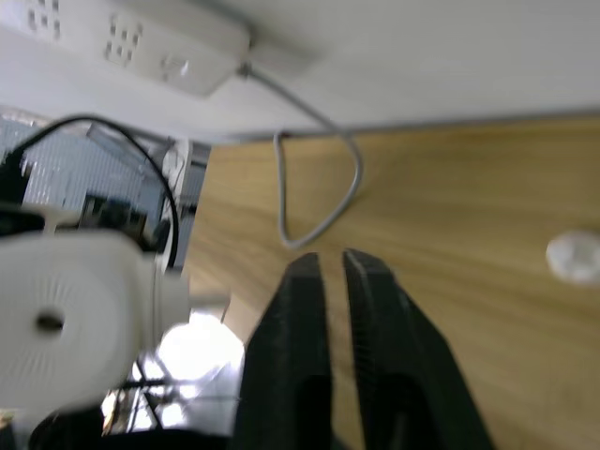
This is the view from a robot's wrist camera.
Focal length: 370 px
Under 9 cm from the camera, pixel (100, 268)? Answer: no
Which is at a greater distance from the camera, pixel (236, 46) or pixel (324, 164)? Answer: pixel (324, 164)
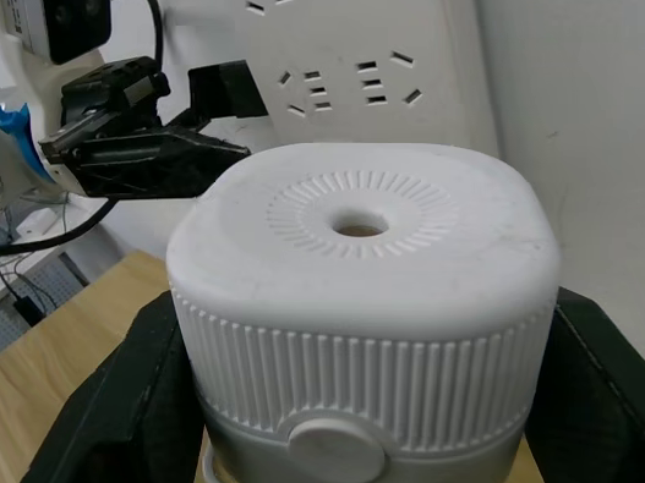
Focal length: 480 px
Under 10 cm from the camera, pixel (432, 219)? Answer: yes
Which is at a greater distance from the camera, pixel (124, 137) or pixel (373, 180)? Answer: pixel (124, 137)
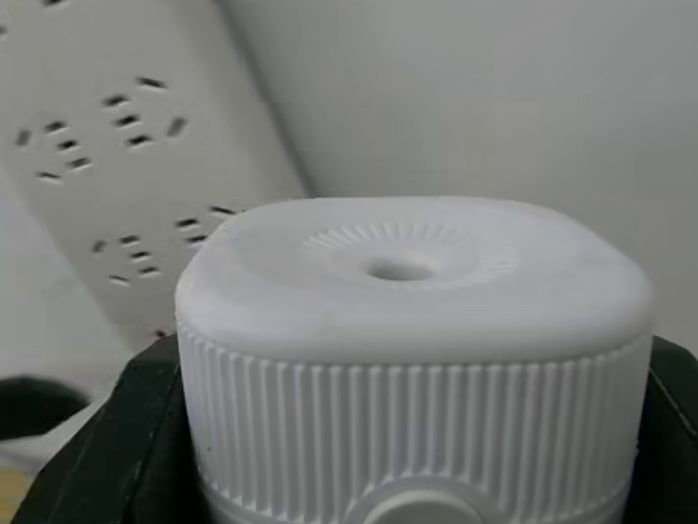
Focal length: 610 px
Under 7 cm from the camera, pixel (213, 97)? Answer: no
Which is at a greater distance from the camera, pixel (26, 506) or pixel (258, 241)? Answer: pixel (258, 241)
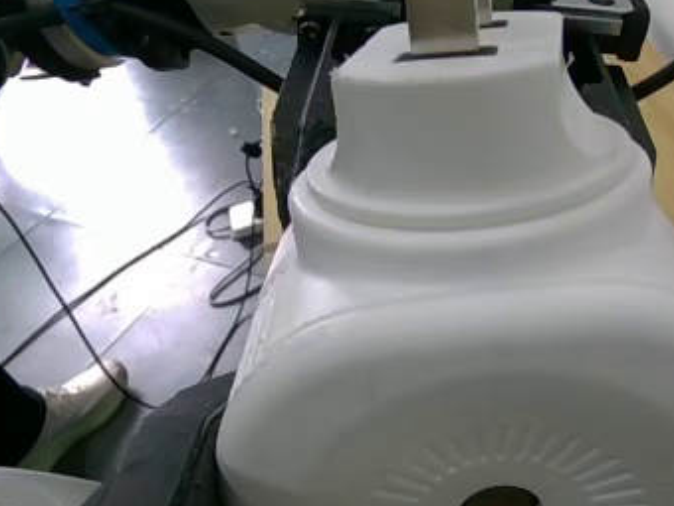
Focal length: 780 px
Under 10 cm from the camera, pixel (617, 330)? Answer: yes
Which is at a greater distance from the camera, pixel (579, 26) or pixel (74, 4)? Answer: pixel (74, 4)
